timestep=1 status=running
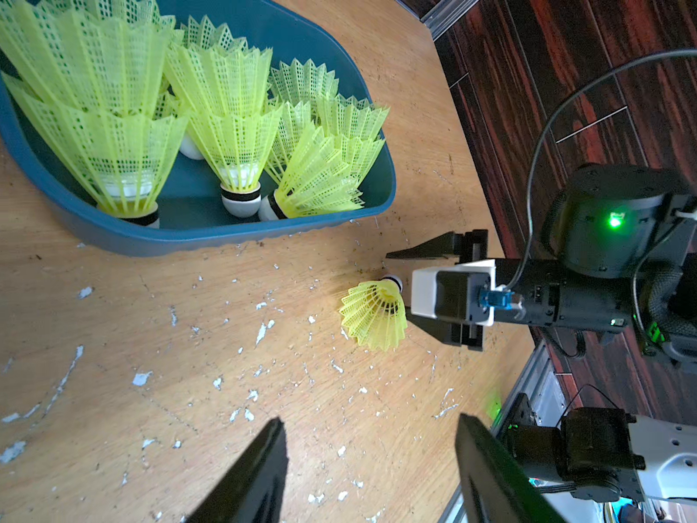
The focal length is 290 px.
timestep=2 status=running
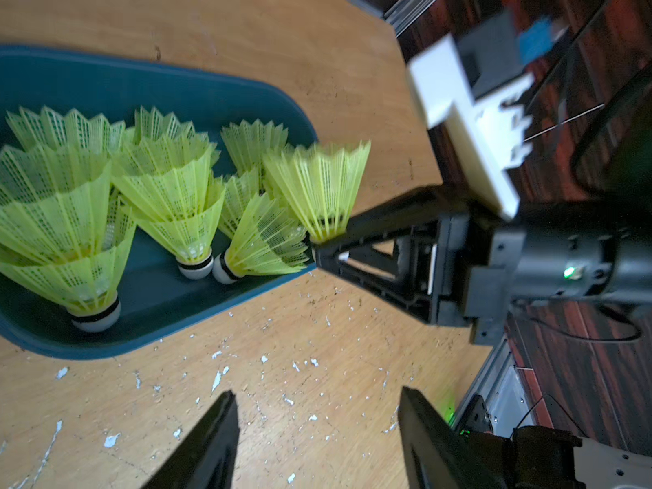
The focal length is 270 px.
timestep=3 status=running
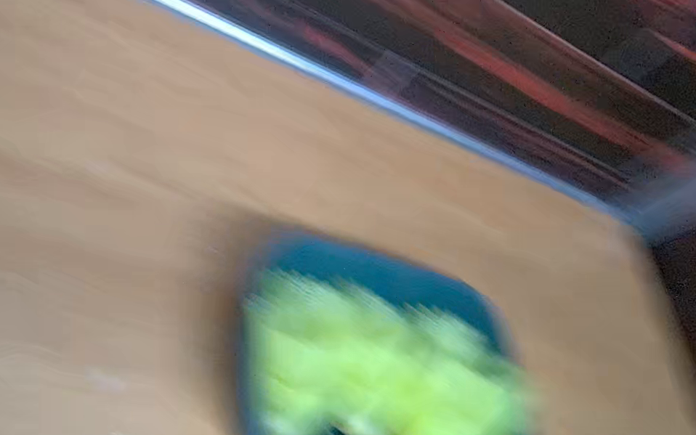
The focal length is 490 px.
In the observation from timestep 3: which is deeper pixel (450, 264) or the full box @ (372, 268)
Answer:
pixel (450, 264)
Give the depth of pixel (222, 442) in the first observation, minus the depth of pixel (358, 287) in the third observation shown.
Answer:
-8.7 inches
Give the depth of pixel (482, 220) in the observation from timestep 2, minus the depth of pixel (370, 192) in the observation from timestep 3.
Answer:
-15.6 inches
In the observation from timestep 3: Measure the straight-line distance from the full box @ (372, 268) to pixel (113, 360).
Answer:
8.3 inches
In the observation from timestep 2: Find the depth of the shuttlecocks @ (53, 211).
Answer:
4.4 inches
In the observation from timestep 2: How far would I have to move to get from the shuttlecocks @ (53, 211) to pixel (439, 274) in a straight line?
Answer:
7.3 inches
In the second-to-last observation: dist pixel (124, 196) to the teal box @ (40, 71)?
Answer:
3.1 inches
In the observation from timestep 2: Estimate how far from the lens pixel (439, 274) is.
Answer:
6.0 inches
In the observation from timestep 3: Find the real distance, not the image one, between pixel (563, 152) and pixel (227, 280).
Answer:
22.1 inches
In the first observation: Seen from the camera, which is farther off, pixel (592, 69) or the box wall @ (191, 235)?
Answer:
pixel (592, 69)
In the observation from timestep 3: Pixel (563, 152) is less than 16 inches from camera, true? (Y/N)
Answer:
N
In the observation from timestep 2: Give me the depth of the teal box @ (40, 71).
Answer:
5.8 inches
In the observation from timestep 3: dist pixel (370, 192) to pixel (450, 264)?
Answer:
4.5 inches
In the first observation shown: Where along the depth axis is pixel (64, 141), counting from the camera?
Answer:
5.1 inches
